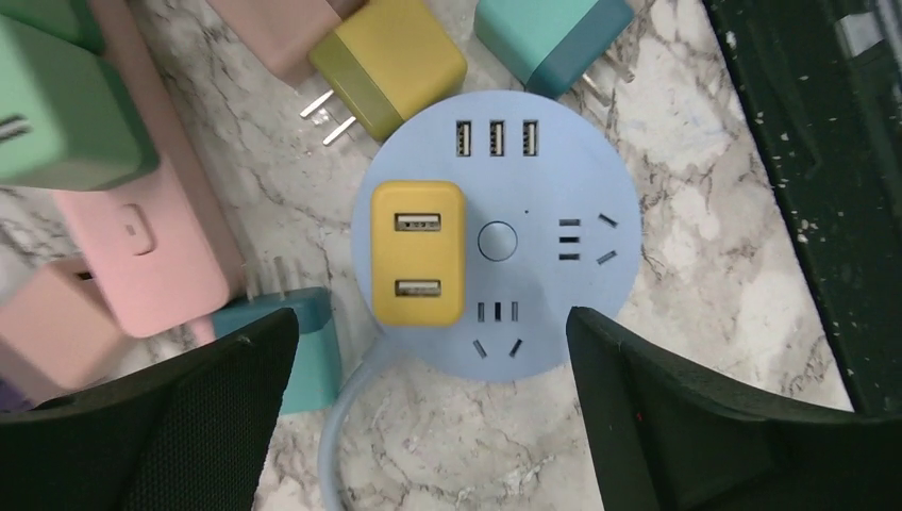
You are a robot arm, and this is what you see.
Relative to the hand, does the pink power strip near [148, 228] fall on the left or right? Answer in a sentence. From the hand's current position, the pink power strip near [148, 228] is to the left.
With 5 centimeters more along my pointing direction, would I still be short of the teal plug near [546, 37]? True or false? true
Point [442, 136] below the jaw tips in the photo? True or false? False.
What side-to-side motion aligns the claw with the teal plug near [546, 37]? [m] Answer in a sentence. Lining my fingers up with the teal plug near [546, 37] takes a sideways move of 0.040 meters to the right.
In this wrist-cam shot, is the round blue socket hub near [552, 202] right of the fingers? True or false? true
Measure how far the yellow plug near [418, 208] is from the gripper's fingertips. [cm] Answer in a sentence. The distance from the fingertips to the yellow plug near [418, 208] is 4.2 centimeters.
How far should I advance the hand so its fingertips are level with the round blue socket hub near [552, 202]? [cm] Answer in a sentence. In the pointing direction, the distance still to close between the jaws and the round blue socket hub near [552, 202] is 4.3 centimeters.
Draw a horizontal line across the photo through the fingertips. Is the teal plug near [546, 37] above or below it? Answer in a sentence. In the photo, the teal plug near [546, 37] is above the fingertips.
